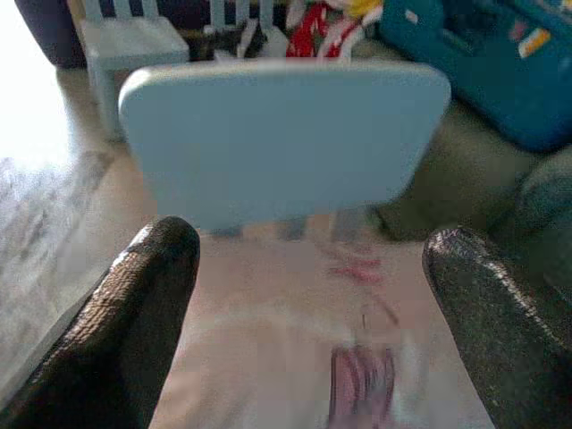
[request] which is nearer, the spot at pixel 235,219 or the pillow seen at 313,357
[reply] That's the pillow seen at 313,357.
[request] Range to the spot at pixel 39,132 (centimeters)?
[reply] Roughly 119.3 centimeters from the viewpoint.
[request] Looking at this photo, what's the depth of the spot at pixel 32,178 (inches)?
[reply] 41.5 inches.
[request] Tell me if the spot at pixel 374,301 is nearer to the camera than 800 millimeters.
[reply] Yes
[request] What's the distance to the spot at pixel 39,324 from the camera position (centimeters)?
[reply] 77.7 centimeters or so.
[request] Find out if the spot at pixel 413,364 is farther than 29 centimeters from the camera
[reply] Yes
